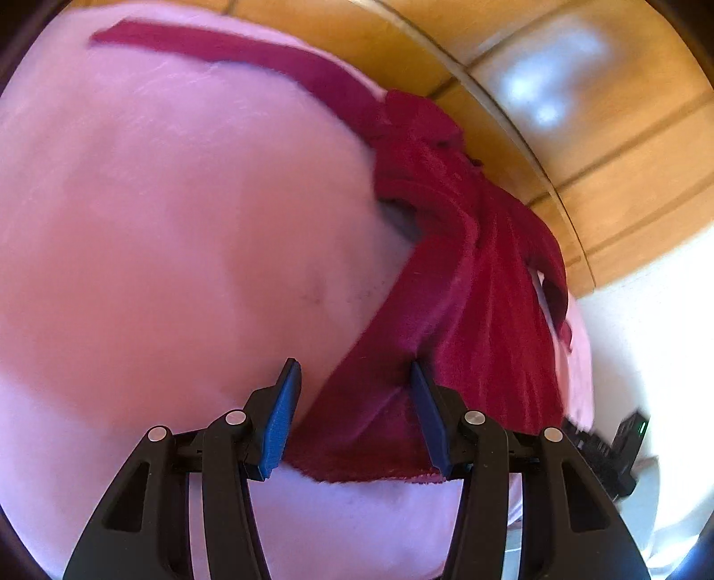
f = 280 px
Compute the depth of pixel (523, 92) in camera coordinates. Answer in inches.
~12.4 in

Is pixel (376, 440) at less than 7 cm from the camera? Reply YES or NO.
NO

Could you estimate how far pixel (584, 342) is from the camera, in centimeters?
~73.7 cm

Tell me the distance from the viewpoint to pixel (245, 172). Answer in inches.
~6.1 in

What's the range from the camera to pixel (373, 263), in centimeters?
~19.1 cm

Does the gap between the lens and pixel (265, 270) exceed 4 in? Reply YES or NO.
YES

